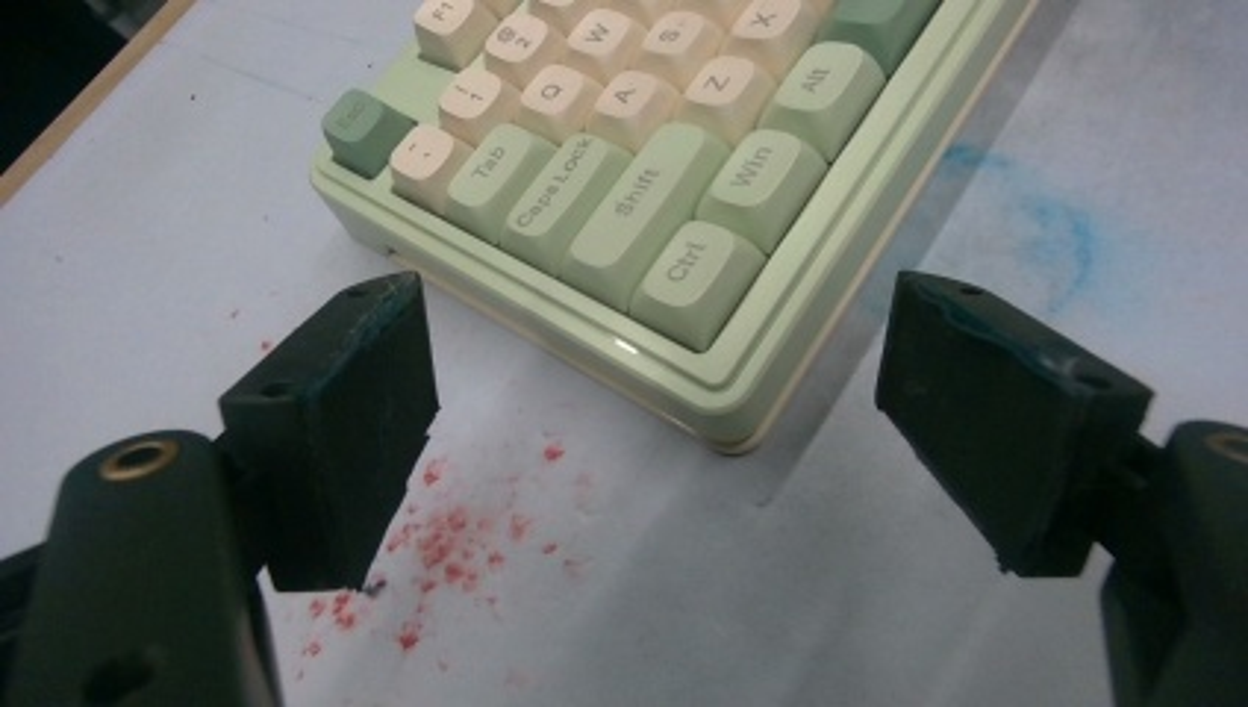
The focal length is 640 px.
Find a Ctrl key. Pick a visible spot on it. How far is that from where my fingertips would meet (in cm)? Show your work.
Where the fingertips would meet: pixel (652, 326), depth: about 10.8 cm
Ctrl key: pixel (693, 272), depth: about 11.7 cm
Ahead = object depth - fingertip depth = 11.7 - 10.8 = 0.9 cm
Right of the fingertips: about 0.8 cm
Down from the fingertips: about -1.0 cm
Total distance = sqrt(ahead^2 + right^2 + down^2) = sqrt(0.9^2 + 0.8^2 + (-1.0)^2) = 1.6 cm
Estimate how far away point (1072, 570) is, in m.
0.08
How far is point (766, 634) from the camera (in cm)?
11.4
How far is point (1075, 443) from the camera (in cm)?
7.0
